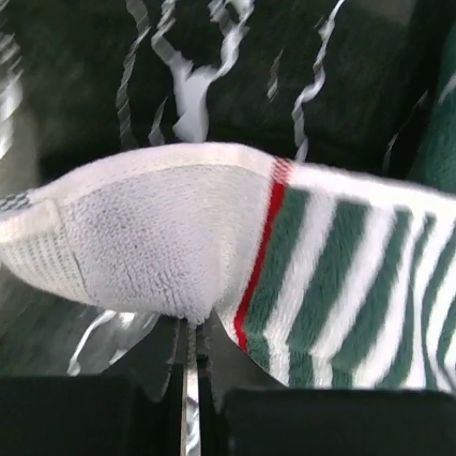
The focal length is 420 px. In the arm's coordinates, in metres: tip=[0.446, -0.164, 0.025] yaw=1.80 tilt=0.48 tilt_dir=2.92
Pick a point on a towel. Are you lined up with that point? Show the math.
Towel: at (349, 278)
Going straight down, the gripper lands at: (189, 303)
Error right in the image ≈ 0.049 m
Error up in the image ≈ 0.017 m
Image right, in the arm's axes = (cos(yaw), sin(yaw)) = (cos(1.80), sin(1.80)) = (-0.227, 0.974)
Image up, in the arm's axes = (-sin(yaw), cos(yaw)) = (-0.974, -0.227)
Move = error right × image right + error up × image up = 0.049 × (-0.227, 0.974) + 0.017 × (-0.974, -0.227) = (-0.028, 0.044) m
Target = tip + move = (0.446, -0.164) + (-0.028, 0.044) = (0.418, -0.120) m
Length of the move = √((-0.028)² + 0.044²) = 0.052 m
Lined up (within 0.02 m)? 0.052 ≥ 0.02, so no
